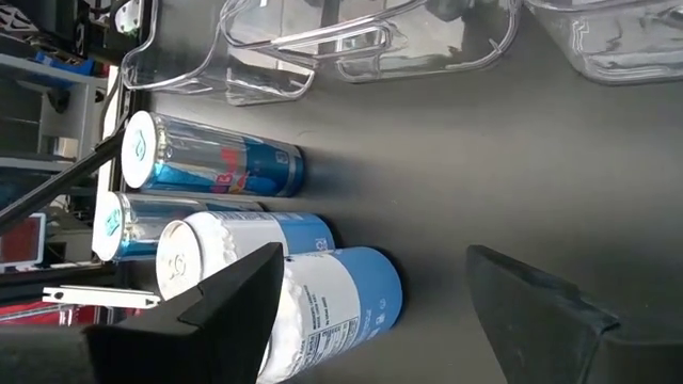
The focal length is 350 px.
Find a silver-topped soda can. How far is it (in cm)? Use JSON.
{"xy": [205, 240], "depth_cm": 21.1}
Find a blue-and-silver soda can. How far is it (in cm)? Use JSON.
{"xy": [188, 156], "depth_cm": 23.5}
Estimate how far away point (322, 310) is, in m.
0.182
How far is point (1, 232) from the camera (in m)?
0.431
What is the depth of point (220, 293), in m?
0.070
